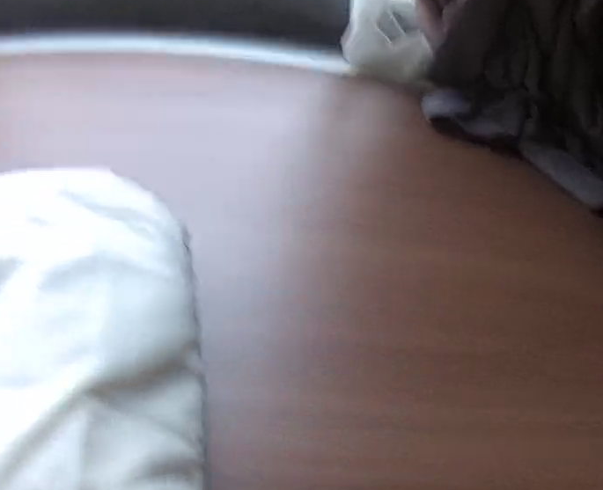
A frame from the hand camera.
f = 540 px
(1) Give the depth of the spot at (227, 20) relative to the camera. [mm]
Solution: Around 748 millimeters.
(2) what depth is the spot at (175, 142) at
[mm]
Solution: It's roughly 431 millimeters from the lens.
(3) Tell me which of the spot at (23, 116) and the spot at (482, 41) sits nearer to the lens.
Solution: Looks like the spot at (23, 116).
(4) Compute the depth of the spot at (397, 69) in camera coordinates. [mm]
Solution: It's roughly 702 millimeters from the lens.
